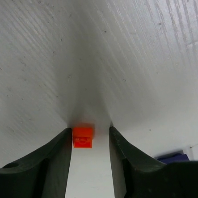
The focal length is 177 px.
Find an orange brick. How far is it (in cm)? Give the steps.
Position in the image: (82, 136)
Opposite edges: (83, 126), (83, 148)
Size in the image = 148 - 126 = 22 px
True size ≈ 1.8 cm
Depth = focal length × true size / size in the image = 177 × 1.8 / 22 = 14.5 cm
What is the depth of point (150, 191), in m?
0.05
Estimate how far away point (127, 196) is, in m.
0.07
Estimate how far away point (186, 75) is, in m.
0.12
